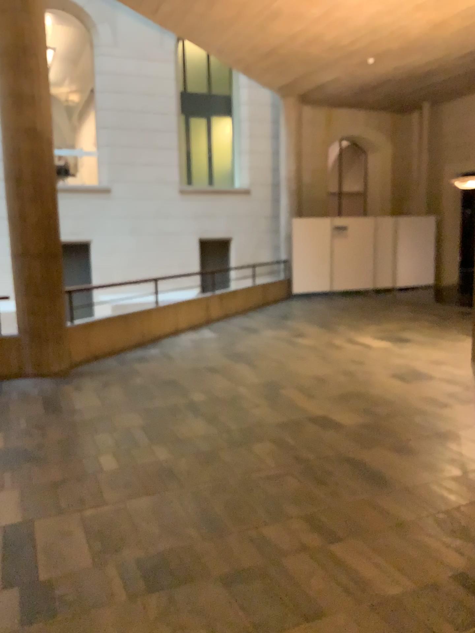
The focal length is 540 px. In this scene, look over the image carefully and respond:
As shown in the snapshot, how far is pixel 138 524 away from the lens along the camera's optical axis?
2.91m

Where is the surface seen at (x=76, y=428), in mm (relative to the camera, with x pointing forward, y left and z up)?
(4359, 1318, -922)

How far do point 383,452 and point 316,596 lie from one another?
1628mm

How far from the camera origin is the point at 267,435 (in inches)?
163

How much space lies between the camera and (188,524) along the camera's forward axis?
2898mm

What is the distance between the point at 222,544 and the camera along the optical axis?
2703 mm

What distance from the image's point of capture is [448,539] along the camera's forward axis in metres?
2.68

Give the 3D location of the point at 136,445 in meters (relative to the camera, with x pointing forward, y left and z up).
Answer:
(4.00, 0.76, -0.97)

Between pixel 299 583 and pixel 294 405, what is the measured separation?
2.43 metres

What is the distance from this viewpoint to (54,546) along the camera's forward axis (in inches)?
107

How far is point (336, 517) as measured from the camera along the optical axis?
2.93 m

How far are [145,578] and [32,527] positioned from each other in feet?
2.76

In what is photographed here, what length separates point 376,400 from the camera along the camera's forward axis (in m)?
4.82

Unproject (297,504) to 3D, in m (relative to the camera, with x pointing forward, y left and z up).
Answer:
(3.08, -0.34, -1.09)

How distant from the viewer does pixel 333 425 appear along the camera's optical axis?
429 cm

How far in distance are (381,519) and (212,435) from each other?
63.3 inches
